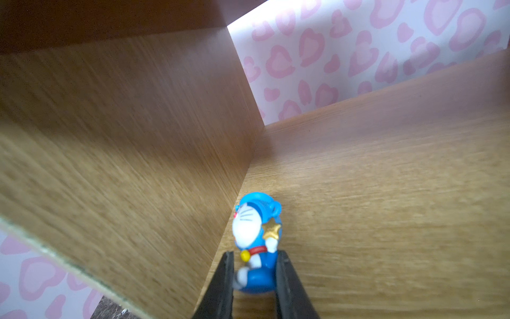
For this frame, decide whether the end effector is aligned with the blue toy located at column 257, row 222 to within 3.1 cm.
(A) No
(B) Yes
B

How much approach distance remains between the fingertips and the blue toy (centimetres)? Roughly is fine.
1 cm

